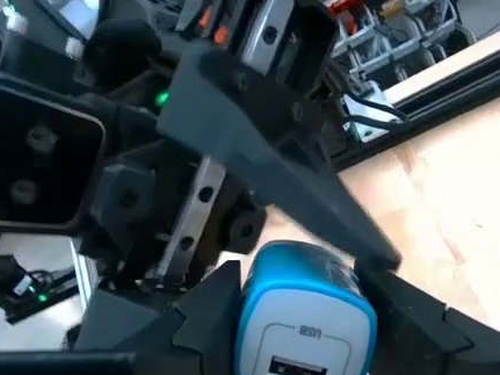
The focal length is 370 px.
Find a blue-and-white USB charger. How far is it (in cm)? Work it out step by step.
Location: (305, 311)
Edge pixels: (240, 316), (376, 338)
Span in the image = sqrt((376 - 240)^2 + (338 - 316)^2) = 138 px
Real span ≈ 2.7 cm
Distance = focal length * real span / span in the image = 370 * 2.7 / 138 = 7.2 cm
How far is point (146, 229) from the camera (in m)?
0.139
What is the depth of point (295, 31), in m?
0.146
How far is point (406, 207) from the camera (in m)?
0.326
